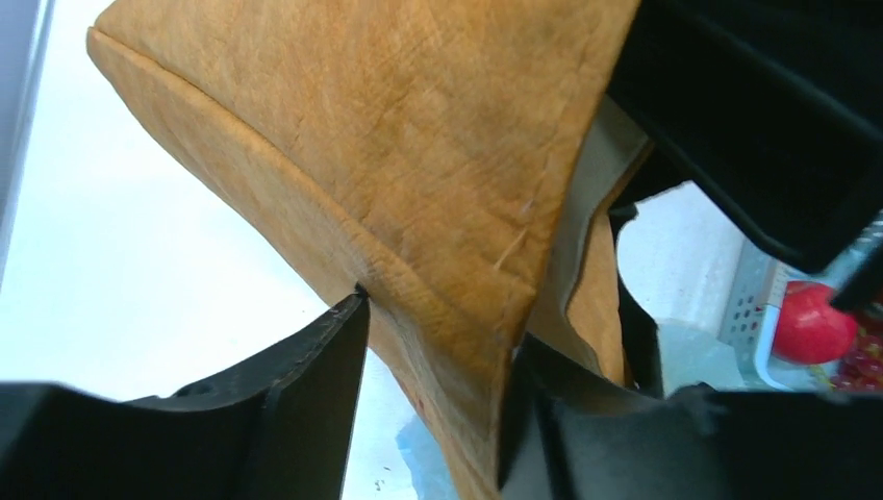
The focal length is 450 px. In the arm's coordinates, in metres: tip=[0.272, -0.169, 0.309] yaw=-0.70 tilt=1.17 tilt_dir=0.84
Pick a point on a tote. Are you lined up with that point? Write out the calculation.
Tote: at (417, 188)
Spot straight below the gripper: (423, 306)
Error right in the picture ~ -0.004 m
Error up in the picture ~ 0.023 m
Picture right, in the arm's axes = (cos(yaw), sin(yaw)) = (cos(-0.70), sin(-0.70)) = (0.765, -0.644)
Picture up, in the arm's axes = (-sin(yaw), cos(yaw)) = (0.644, 0.765)
Move = error right * picture right + error up * picture up = -0.004 * (0.765, -0.644) + 0.023 * (0.644, 0.765) = (0.012, 0.020) m
New position = tip + move = (0.272, -0.169) + (0.012, 0.020) = (0.284, -0.149) m
Distance to move = sqrt(0.012**2 + 0.020**2) = 0.023 m
Lined up (within 0.02 m)? 0.023 >= 0.02, so no
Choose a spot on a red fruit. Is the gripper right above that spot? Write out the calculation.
Red fruit: at (810, 323)
Spot straight below the gripper: (423, 306)
Error right in the picture ~ 0.347 m
Error up in the picture ~ 0.028 m (measured parallel to the ground, though from here the point appears below the landing spot)
Picture right, in the arm's axes = (cos(yaw), sin(yaw)) = (cos(-0.70), sin(-0.70)) = (0.765, -0.644)
Picture up, in the arm's axes = (-sin(yaw), cos(yaw)) = (0.644, 0.765)
Move = error right * picture right + error up * picture up = 0.347 * (0.765, -0.644) + 0.028 * (0.644, 0.765) = (0.283, -0.202) m
New position = tip + move = (0.272, -0.169) + (0.283, -0.202) = (0.555, -0.371) m
Distance to move = sqrt(0.283**2 + (-0.202)**2) = 0.348 m
Lined up (within 0.02 m)? 0.348 >= 0.02, so no
